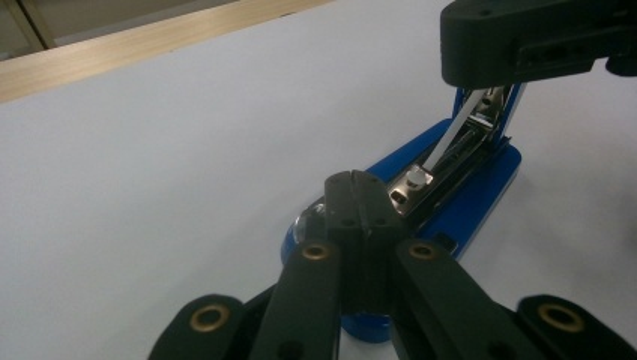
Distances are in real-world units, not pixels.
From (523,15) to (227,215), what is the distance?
12.6cm

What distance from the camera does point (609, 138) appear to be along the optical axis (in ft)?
0.676

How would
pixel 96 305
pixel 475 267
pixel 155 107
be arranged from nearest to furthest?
pixel 96 305 < pixel 475 267 < pixel 155 107

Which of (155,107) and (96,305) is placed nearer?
(96,305)

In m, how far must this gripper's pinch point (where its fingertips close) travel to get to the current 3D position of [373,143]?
0.081

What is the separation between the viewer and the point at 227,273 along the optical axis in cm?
12.7

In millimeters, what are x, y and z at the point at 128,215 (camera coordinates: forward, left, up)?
(142, 83, -15)

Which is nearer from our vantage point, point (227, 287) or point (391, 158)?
point (227, 287)

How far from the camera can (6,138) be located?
16.6cm

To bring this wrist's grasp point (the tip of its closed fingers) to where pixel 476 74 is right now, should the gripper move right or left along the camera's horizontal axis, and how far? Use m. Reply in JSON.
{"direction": "right", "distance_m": 0.036}

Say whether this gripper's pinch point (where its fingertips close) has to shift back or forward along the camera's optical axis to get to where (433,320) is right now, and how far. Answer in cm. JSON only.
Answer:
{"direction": "back", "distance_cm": 6.1}

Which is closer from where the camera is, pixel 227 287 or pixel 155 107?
pixel 227 287

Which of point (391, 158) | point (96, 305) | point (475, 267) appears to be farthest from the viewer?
point (391, 158)

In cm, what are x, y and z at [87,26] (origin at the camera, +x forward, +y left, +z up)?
(112.0, 80.0, 53.5)

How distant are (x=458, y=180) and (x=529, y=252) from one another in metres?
0.047

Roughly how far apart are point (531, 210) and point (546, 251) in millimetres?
23

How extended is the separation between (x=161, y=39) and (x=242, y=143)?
0.614ft

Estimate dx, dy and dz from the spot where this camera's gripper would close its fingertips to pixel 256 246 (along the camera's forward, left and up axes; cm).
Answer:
(2.3, 3.6, -2.0)

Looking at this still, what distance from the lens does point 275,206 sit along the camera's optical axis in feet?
0.497

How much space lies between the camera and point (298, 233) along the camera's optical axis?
109mm

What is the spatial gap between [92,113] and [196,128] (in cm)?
6.1

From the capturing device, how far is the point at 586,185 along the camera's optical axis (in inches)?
6.93

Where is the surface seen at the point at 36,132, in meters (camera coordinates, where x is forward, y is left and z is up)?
(0.170, 0.149, 0.025)

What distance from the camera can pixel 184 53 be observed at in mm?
236

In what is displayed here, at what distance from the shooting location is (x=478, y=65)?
9.1 centimetres

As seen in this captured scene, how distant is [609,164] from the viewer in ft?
0.622

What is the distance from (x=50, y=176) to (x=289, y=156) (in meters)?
0.113
